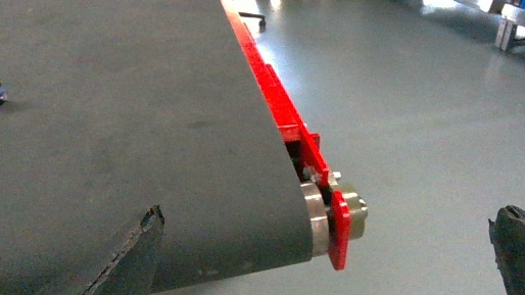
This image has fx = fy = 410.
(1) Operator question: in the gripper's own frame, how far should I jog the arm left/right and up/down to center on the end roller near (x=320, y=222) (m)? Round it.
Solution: 0.02 meters to the right and 0.24 meters down
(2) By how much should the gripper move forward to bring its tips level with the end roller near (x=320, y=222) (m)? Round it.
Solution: 0.25 meters
